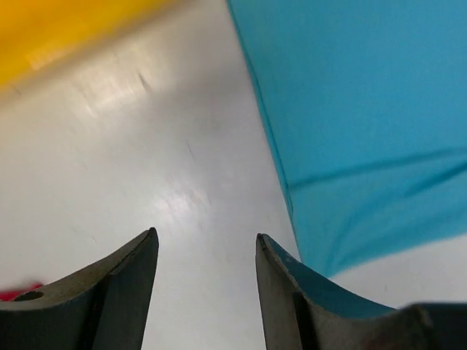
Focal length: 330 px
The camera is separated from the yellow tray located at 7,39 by 20.0 centimeters.
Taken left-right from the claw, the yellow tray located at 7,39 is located 12.8 centimeters to the left.
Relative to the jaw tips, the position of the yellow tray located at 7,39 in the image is higher.
